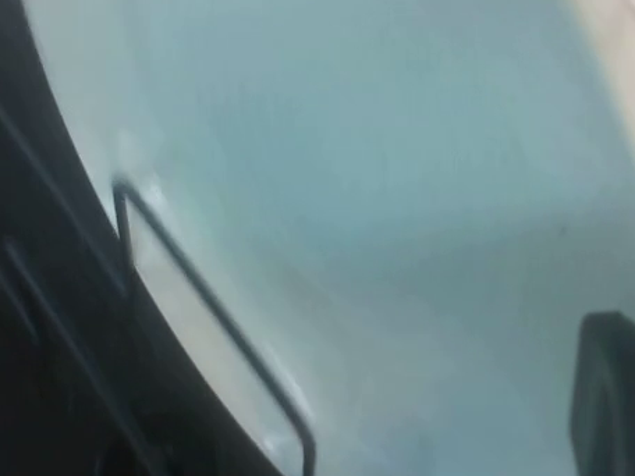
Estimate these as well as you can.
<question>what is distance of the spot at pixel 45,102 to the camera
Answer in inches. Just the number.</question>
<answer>13.5</answer>
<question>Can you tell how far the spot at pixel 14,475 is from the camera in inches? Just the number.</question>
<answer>10.6</answer>
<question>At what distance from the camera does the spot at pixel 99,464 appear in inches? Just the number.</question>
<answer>10.7</answer>
